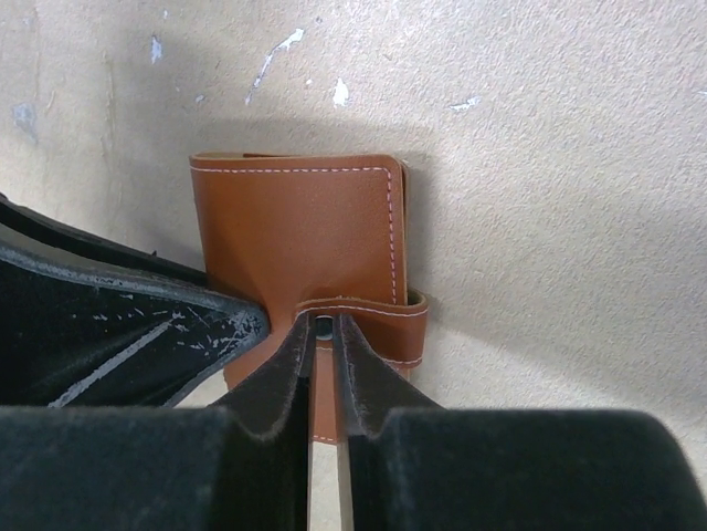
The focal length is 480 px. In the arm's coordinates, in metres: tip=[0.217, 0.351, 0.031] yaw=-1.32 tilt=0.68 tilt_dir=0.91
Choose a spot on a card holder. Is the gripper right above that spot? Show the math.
Card holder: at (294, 232)
Going straight down, the gripper lands at: (353, 295)
Offset right in the picture: about -0.012 m
Offset up in the picture: about 0.026 m
Picture right, in the arm's axes = (cos(yaw), sin(yaw)) = (cos(-1.32), sin(-1.32)) = (0.248, -0.969)
Picture up, in the arm's axes = (-sin(yaw), cos(yaw)) = (0.969, 0.248)
Move = offset right * picture right + offset up * picture up = -0.012 * (0.248, -0.969) + 0.026 * (0.969, 0.248) = (0.022, 0.018) m
Target = tip + move = (0.217, 0.351) + (0.022, 0.018) = (0.239, 0.369) m
Distance to move = sqrt(0.022^2 + 0.018^2) = 0.028 m
Lined up (within 0.02 m)? 0.028 >= 0.02, so no
